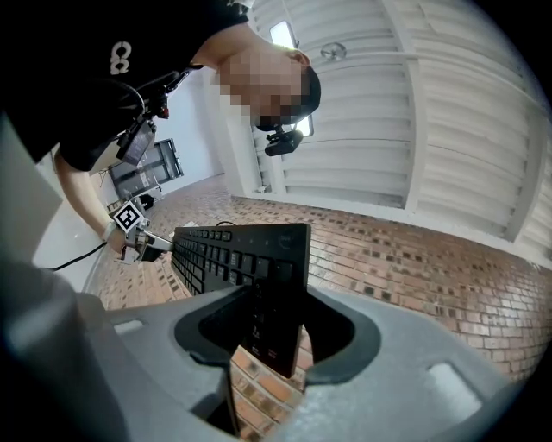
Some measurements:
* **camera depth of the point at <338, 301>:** 0.07m.
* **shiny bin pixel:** Not in the image.
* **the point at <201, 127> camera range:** 5.10m.
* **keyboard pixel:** <232, 255>
